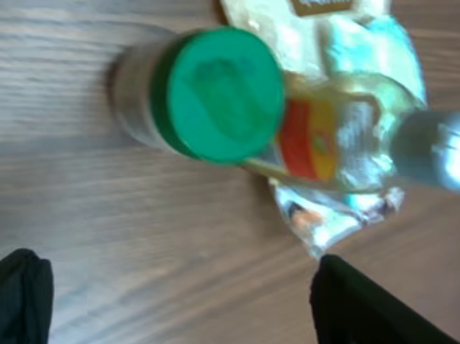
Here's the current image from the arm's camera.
How long is a straight line from the fingertips to the jar at (197,97)? Measure in cm. Round it. Answer in JSON.
Answer:
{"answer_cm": 12}
What's the range from the camera to the small bottle at (361,134)? Measure in cm. Round it. Answer in JSON.
Answer:
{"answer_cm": 19}
How far does the small bottle at (361,134) sit to either side of the jaws? Measure in cm. Round it. Answer in JSON. Use signs: + is right.
Answer:
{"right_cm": 8}
